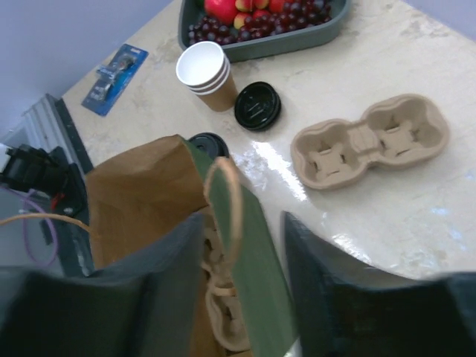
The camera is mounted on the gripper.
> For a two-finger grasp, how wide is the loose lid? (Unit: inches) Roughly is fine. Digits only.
3
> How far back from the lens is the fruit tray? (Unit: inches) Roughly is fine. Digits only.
22
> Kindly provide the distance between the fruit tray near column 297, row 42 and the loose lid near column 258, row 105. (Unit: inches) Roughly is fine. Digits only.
6
